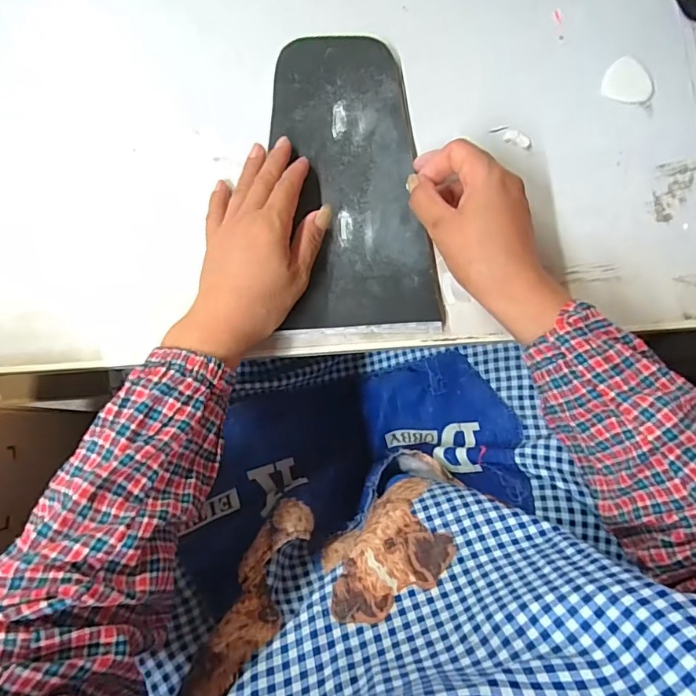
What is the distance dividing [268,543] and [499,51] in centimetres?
45.2

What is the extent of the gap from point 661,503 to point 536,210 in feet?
0.785

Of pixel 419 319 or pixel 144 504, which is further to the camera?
pixel 419 319

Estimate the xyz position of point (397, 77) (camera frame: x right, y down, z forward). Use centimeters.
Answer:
(4.1, -22.8, 41.5)

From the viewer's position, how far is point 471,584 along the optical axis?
30.3 cm

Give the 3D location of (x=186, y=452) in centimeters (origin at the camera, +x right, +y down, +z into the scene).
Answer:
(-10.0, 6.5, 30.5)

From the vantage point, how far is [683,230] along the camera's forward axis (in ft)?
1.311

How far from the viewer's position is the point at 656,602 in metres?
0.219

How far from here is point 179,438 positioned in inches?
11.51

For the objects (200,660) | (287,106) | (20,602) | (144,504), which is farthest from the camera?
(287,106)

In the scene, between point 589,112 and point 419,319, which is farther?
point 589,112

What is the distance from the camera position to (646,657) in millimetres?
204

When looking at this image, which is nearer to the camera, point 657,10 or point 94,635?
point 94,635

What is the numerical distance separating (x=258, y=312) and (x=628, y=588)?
0.847 ft

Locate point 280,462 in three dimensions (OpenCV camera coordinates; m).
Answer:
(-0.059, 0.100, 0.432)

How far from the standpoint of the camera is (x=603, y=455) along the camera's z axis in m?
0.315

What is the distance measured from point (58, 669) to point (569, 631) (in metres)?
0.238

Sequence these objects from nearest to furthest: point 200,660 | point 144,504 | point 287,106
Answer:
point 144,504 < point 200,660 < point 287,106

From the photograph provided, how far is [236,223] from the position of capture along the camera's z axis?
356 millimetres

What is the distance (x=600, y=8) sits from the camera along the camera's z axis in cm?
43.4

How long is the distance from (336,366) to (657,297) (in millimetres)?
292

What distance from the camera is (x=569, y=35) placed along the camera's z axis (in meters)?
0.431

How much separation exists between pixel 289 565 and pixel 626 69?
496 mm
